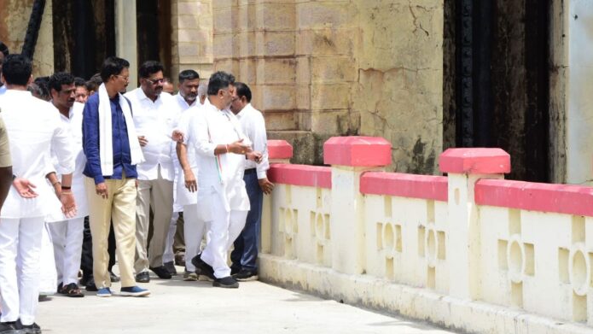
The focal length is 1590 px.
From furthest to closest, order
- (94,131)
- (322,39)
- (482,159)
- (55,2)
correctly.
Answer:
(55,2) > (322,39) > (94,131) > (482,159)

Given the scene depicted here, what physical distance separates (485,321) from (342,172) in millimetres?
2462

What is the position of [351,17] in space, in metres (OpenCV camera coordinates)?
(0.53, -1.44, 15.34)

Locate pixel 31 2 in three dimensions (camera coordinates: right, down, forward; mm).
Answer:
(-3459, -2142, 20765)

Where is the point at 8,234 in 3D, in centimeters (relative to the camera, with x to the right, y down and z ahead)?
(-182, 43, 1005)

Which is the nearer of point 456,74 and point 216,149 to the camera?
point 216,149

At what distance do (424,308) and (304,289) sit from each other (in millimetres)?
2155

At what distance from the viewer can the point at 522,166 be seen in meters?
16.8

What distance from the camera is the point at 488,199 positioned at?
1030cm

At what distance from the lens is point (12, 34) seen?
20734mm

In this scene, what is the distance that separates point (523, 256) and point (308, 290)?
328cm

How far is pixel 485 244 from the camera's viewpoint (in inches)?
409

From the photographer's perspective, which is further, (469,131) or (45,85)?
(469,131)

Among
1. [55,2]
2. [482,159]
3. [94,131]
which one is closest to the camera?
[482,159]

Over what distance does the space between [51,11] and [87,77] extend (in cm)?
99

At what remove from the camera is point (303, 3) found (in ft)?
50.1

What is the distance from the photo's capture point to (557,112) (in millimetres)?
16345

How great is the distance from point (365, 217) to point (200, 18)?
1077cm

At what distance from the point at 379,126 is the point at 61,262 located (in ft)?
13.1

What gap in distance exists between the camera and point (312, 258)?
13.1m

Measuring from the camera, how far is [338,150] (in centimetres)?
1227

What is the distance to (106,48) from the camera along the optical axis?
21.4m
